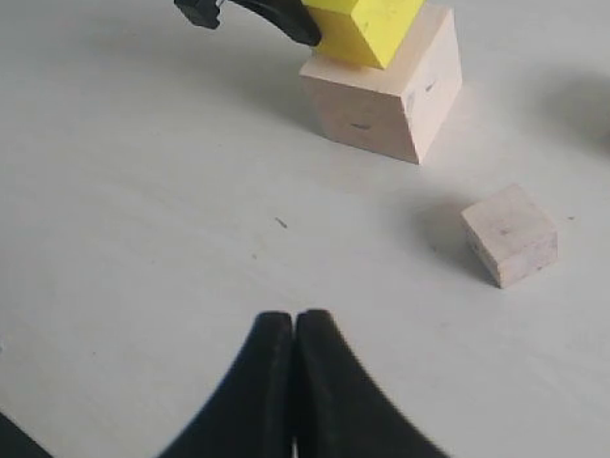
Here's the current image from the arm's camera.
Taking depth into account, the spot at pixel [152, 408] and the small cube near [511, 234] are 26.3 cm apart.
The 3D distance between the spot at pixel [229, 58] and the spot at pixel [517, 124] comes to 27.3 cm.
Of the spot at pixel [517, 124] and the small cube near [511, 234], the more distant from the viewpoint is the spot at pixel [517, 124].
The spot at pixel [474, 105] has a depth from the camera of 48.4 cm.
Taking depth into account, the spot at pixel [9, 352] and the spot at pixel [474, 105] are 40.6 cm apart.
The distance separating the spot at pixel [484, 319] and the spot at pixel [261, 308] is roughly 15.1 cm.
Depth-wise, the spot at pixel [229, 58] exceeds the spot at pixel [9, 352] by 8.4 cm.
